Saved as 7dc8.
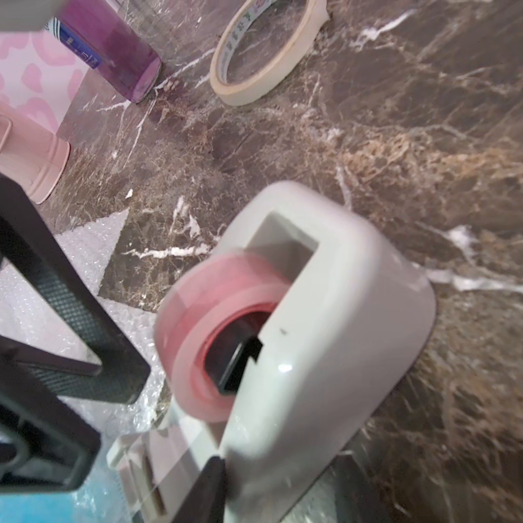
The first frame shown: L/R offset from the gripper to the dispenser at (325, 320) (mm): 10 to the right
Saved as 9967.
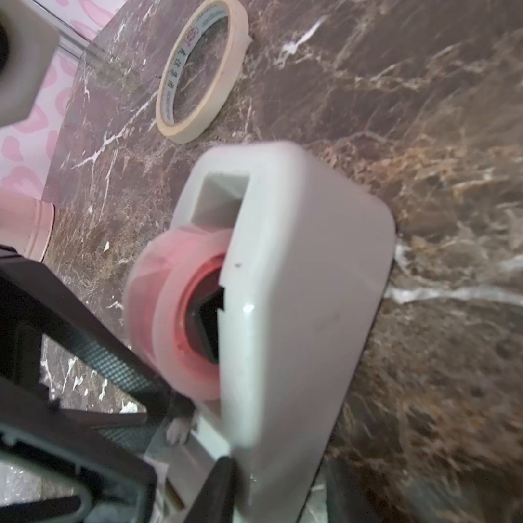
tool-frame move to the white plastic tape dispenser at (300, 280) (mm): 5 to the right; 54 up; 11 forward
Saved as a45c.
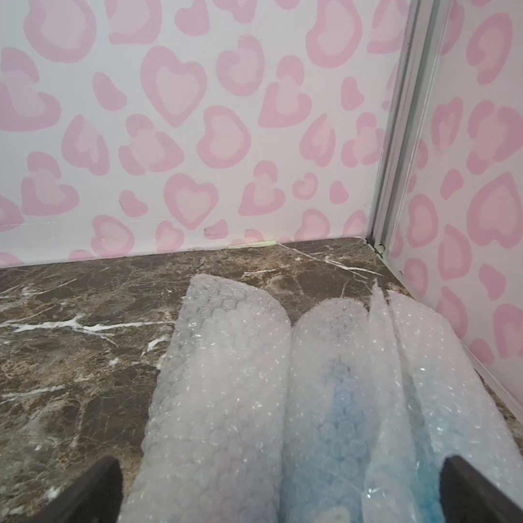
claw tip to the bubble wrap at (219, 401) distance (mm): 92
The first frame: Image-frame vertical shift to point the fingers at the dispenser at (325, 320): up
